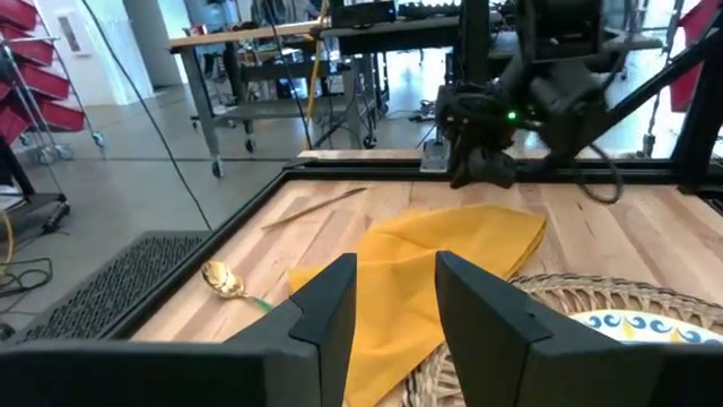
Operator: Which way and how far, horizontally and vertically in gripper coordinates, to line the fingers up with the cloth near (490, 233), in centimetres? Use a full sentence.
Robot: To line the gripper up with the cloth near (490, 233) in its own frame, it should move 15.7cm to the right and 14.4cm down.
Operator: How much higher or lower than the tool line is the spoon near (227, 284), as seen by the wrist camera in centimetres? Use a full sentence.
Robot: In tool coordinates, the vertical delta from the gripper's pointing axis to the spoon near (227, 284) is 19.3cm down.
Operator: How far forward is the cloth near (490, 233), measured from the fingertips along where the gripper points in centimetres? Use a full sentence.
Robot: The cloth near (490, 233) lies ahead of the gripper tips, along the gripper axis, by 35.1cm.
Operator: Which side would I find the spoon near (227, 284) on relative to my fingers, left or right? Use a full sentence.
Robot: To center on the spoon near (227, 284), the arm must translate left.
